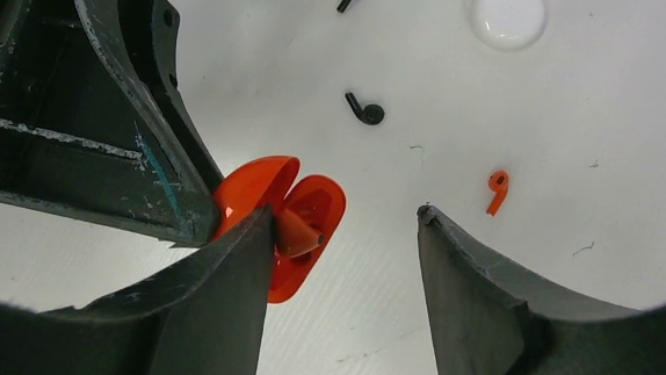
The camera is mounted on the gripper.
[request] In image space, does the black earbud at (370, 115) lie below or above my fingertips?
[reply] above
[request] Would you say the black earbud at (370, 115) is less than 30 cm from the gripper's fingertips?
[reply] yep
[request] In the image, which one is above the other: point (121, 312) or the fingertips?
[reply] the fingertips
